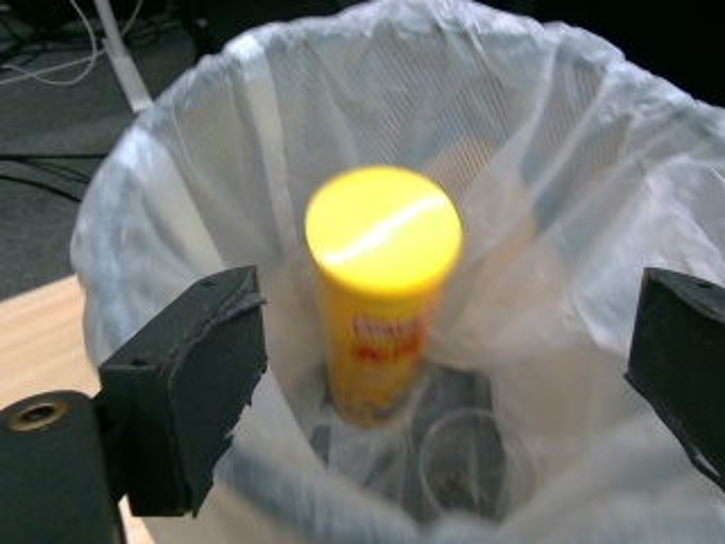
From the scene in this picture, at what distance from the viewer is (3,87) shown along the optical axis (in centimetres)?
171.9

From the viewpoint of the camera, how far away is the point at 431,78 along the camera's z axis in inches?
9.43

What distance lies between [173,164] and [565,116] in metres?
0.18

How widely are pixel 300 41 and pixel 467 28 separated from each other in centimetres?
7.7

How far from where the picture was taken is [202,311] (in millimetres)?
81

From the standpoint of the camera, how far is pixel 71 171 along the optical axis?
1.50 metres

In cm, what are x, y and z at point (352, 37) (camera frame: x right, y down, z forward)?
(-0.4, -10.6, 22.3)

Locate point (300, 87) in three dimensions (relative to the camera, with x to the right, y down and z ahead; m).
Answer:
(-0.028, -0.084, 0.228)

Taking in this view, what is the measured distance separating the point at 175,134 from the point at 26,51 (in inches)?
83.73

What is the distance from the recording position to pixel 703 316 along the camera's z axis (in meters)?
0.08

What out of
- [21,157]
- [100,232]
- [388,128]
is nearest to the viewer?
[100,232]

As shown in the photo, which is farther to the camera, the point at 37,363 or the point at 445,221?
the point at 37,363

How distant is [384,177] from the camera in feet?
0.72

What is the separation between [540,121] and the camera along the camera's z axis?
23.9 centimetres

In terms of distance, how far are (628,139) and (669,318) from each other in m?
0.16

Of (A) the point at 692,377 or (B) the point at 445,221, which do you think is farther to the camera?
(B) the point at 445,221

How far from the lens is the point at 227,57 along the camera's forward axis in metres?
0.20
